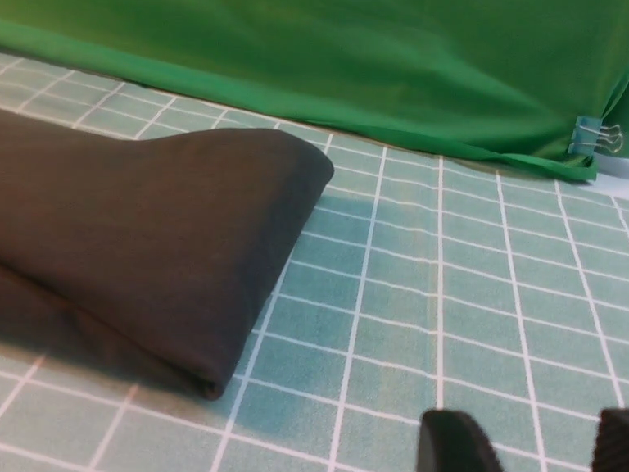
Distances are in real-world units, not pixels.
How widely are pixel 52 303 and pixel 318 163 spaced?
21.2 centimetres

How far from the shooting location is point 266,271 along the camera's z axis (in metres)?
0.379

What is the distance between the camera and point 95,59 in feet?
2.184

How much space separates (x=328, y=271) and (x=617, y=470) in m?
0.330

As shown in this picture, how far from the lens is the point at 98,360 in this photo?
328 mm

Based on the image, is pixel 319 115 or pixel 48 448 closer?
pixel 48 448

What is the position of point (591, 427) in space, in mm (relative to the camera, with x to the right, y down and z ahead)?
(126, 87, 344)

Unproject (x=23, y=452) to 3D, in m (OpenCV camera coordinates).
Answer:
(-0.114, 0.085, 0.282)

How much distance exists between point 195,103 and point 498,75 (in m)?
0.251

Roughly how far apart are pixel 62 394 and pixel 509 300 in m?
0.251

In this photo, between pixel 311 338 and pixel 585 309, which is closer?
pixel 311 338

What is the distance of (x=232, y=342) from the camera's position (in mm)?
322

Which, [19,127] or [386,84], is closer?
[19,127]

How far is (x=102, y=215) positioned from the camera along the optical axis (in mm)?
388

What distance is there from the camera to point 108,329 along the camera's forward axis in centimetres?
31.7

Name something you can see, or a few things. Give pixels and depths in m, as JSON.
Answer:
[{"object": "small metal binder clip", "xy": [598, 137], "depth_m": 0.623}]

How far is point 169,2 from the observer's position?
0.638 m

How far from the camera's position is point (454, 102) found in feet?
2.056
